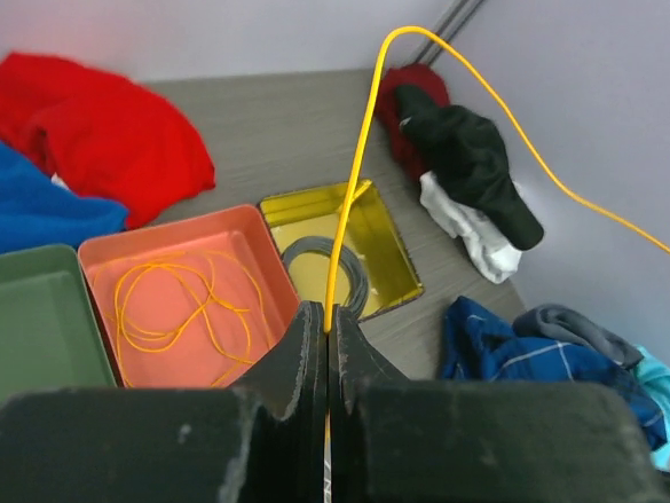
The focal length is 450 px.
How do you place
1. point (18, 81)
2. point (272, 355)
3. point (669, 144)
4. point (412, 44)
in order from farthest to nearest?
point (412, 44)
point (669, 144)
point (18, 81)
point (272, 355)

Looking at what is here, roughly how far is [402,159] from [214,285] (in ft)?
1.17

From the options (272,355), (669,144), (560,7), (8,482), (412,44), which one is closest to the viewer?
(8,482)

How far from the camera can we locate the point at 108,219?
1.366 ft

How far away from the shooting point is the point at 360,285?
567 millimetres

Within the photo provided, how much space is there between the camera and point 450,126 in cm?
58.1

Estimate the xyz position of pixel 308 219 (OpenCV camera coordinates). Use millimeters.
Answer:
(-35, -42, 594)

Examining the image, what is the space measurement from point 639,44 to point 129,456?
0.69 m

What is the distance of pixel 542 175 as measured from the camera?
2.245ft

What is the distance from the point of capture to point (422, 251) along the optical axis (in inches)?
25.85

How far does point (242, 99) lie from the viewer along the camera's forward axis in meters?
0.62

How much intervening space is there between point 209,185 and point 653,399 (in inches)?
23.02

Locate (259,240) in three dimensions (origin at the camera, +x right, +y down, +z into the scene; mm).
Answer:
(-85, -13, 506)

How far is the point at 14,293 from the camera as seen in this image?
410 millimetres

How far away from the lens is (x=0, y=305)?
402 mm

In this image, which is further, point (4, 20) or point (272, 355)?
point (4, 20)

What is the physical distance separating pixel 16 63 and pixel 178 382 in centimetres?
35.6

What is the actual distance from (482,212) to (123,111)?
45.7cm

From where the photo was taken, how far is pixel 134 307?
451 mm

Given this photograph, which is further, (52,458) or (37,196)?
(37,196)

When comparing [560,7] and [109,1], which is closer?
[109,1]

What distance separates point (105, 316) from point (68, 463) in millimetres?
455

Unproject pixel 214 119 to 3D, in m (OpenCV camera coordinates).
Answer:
(-0.157, -0.172, 0.589)
